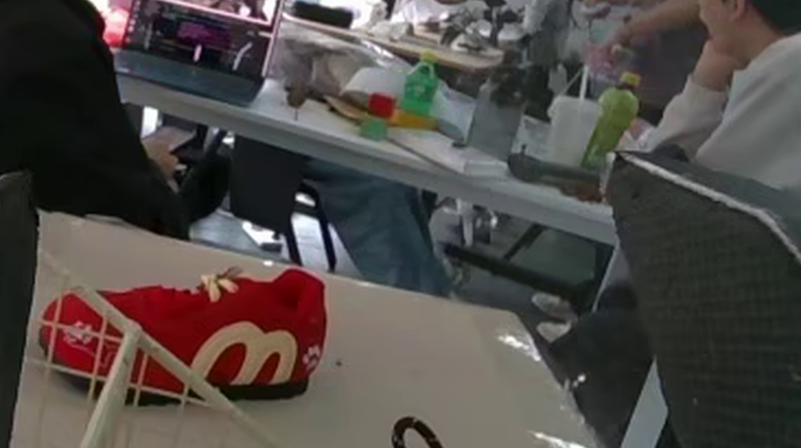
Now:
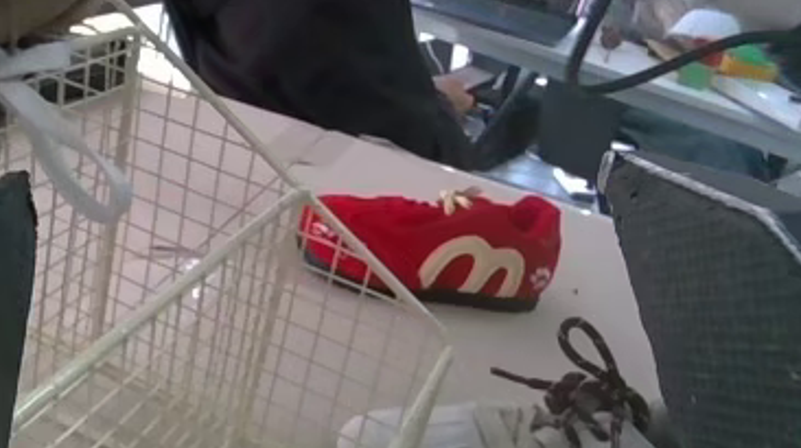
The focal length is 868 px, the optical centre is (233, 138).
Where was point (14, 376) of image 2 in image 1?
on the gripper
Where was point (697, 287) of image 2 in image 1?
on the gripper
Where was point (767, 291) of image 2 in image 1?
on the gripper
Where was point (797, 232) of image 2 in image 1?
on the gripper
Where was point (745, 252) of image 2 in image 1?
on the gripper
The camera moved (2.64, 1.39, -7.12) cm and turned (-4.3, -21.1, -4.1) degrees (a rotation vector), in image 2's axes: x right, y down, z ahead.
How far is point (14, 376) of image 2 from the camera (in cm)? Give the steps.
In image 1: it moves with the camera, so can't triangulate
Depth by eye ~ 9.0 cm
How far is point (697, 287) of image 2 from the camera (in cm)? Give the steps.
In image 1: it moves with the camera, so can't triangulate
Depth by eye ~ 8.2 cm
